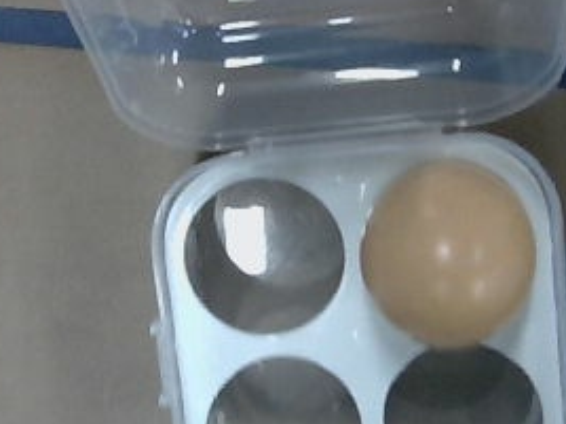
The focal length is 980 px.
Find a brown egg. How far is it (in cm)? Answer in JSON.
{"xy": [448, 243], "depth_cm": 22.1}
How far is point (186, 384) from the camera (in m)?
0.254
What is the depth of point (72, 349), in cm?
28.7
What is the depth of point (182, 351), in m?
0.252
